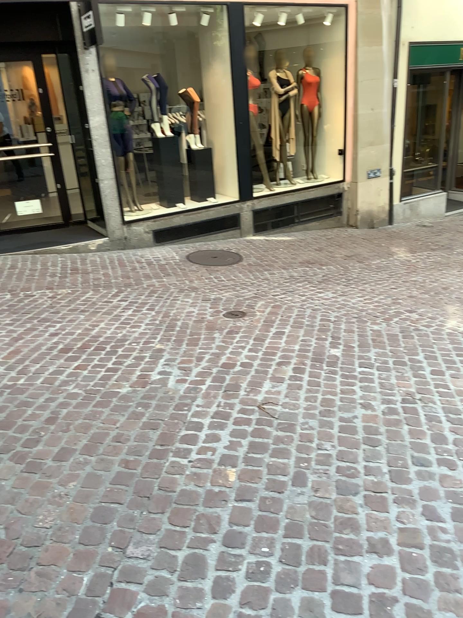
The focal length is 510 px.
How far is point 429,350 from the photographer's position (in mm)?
3463

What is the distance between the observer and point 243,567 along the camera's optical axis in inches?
69.5

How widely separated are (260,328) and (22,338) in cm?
175

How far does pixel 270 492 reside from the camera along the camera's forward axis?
2.09 metres

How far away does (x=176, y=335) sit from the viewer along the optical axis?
3736 millimetres

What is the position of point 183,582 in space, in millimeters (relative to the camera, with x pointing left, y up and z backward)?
(166, -925, -1729)

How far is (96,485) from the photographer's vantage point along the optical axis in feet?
7.11

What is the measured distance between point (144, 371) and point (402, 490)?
1.66m

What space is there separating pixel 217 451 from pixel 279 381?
0.77 metres

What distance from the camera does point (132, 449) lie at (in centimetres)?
239

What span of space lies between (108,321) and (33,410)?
4.65ft

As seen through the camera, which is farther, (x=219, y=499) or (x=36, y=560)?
(x=219, y=499)

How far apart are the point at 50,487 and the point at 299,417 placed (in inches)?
47.9

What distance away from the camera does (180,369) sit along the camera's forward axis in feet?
10.4

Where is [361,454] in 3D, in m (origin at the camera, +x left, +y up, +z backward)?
(-0.59, -0.66, -2.33)

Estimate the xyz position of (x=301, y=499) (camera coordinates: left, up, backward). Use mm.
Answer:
(-276, -769, -2051)

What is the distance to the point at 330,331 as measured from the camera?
3.82 metres

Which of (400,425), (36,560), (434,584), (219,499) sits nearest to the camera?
(434,584)

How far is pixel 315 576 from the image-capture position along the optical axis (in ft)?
5.63

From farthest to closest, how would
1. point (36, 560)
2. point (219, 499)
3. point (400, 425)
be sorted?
point (400, 425) → point (219, 499) → point (36, 560)

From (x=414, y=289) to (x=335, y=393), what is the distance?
240 centimetres
